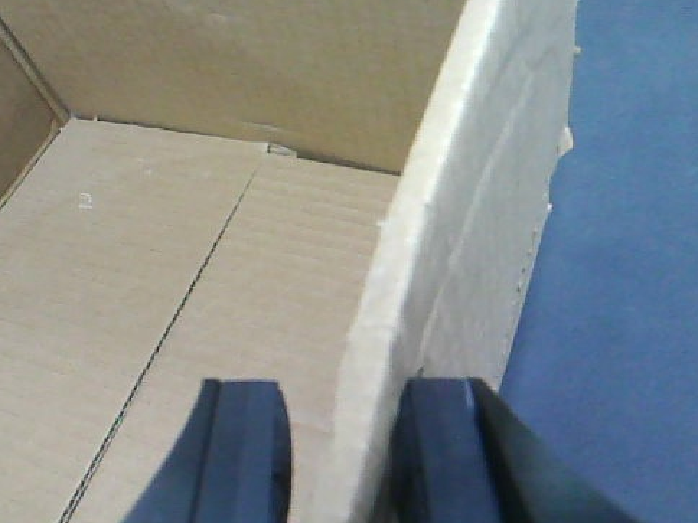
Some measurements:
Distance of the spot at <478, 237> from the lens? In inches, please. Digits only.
5.5
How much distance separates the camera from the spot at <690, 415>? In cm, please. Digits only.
49.6
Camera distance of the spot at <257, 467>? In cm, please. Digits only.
8.4
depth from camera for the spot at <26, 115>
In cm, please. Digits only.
40.2
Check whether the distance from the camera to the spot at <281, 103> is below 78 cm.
Yes
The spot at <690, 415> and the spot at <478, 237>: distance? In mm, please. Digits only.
427
